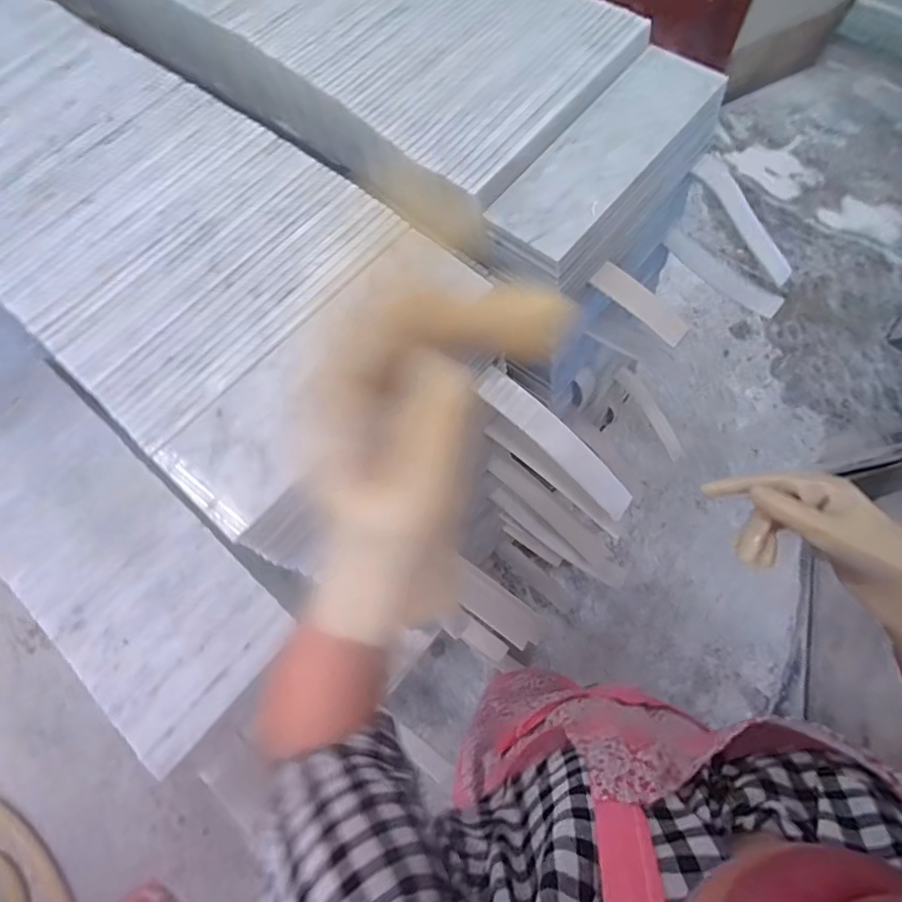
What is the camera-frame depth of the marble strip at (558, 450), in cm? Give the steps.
Opposite edges: (479, 378), (631, 502)
Physical span across the view ≈ 20.8 cm
Span in the image = √((631 - 479)² + (502 - 378)²) = 196 px
Focal length ≈ 490 px
Depth = focal length × physical span / span in the image = 490 × 20.8 / 196 = 52.0 cm
